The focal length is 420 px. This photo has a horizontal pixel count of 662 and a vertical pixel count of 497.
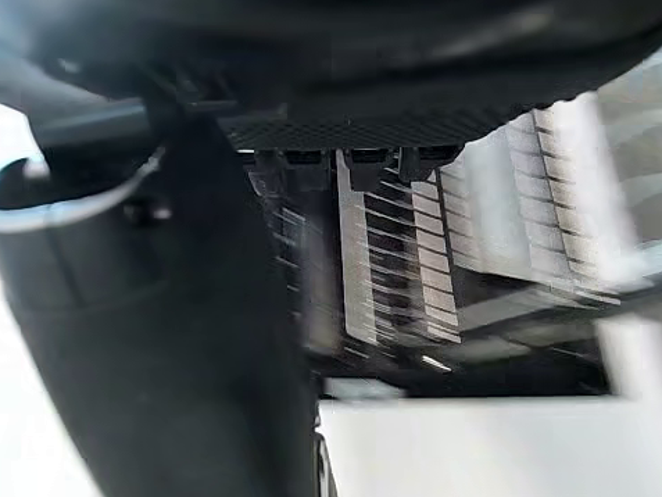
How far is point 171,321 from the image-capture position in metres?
0.050

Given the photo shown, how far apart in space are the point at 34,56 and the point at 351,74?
3.8 cm

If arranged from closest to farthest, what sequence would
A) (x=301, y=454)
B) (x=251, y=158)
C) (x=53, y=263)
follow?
(x=53, y=263) → (x=301, y=454) → (x=251, y=158)

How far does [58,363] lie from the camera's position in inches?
1.96

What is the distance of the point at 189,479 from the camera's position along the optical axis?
0.186ft

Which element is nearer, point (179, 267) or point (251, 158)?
point (179, 267)

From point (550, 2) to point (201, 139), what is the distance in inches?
1.74

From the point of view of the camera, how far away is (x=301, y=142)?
0.292ft

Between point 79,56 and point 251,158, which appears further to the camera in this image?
point 251,158

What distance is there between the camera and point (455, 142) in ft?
0.312

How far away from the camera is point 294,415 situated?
0.066m

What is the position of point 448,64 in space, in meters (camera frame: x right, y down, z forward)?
(0.015, -0.023, 0.053)

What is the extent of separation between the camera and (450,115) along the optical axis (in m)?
0.078

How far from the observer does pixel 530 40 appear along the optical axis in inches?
1.97

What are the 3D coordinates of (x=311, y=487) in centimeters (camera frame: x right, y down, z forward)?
(-0.3, 4.1, 7.0)

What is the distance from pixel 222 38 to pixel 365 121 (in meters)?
0.037

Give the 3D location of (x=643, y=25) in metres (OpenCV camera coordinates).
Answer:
(0.037, -0.026, 0.050)

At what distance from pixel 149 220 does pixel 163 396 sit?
0.022 m

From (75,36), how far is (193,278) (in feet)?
0.098

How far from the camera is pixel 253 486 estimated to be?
0.060m

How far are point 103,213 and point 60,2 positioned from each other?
0.023 m

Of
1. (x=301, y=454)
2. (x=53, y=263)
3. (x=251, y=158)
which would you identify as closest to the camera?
(x=53, y=263)
